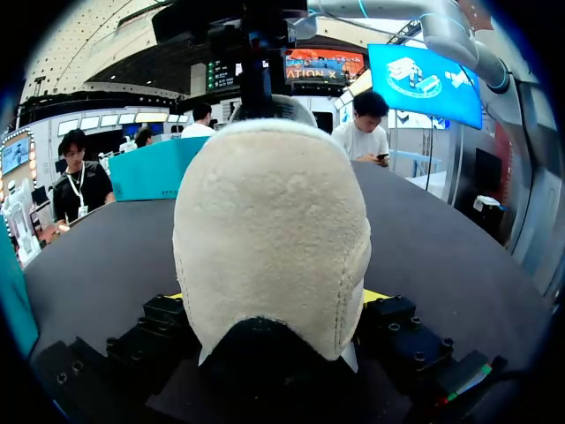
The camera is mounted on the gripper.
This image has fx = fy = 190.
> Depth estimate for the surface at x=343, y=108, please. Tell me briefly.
Estimated at 587 centimetres.
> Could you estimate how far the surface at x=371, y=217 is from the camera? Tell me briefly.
Close to 27 centimetres.
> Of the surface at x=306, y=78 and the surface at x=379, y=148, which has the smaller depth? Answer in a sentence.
Pretty sure it's the surface at x=379, y=148.
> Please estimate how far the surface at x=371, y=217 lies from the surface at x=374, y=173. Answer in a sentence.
My estimate is 42 centimetres.
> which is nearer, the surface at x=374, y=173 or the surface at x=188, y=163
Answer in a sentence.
The surface at x=188, y=163 is nearer.
